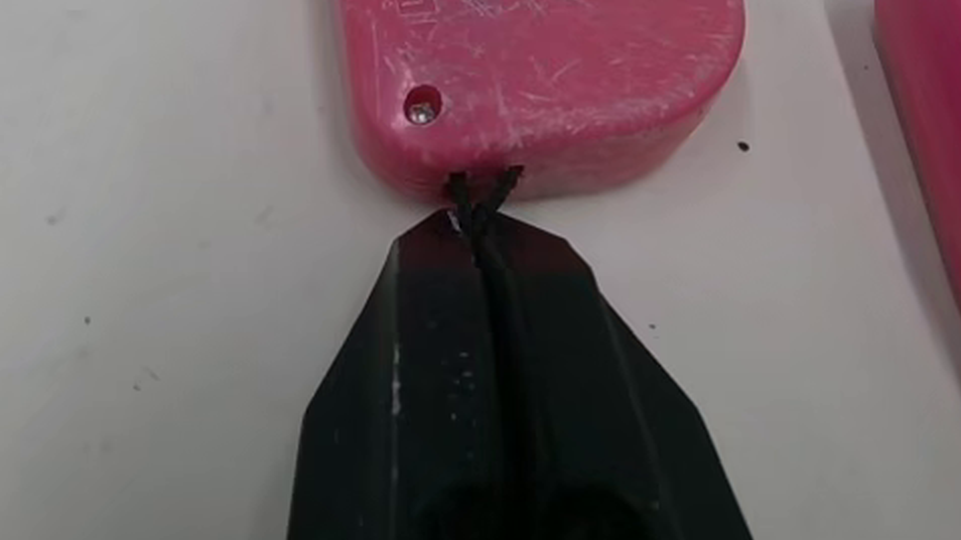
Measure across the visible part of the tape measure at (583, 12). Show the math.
Real size ≈ 5.4 cm
Endpoints: (341, 26), (742, 3)
Apparent size = √((742 - 341)² + (26 - 3)²) = 402 px
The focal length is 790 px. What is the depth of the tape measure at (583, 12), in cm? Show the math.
Distance from the camera = focal length · real size / apparent size = 790 · 5.4 / 402 = 10.6 cm
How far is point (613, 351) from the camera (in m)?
0.068
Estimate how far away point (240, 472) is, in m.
0.088
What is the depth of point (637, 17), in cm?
10.2
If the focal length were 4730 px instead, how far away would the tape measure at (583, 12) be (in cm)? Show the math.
Distance from the camera = focal length · real size / apparent size = 4730 · 5.4 / 402 = 63.5 cm
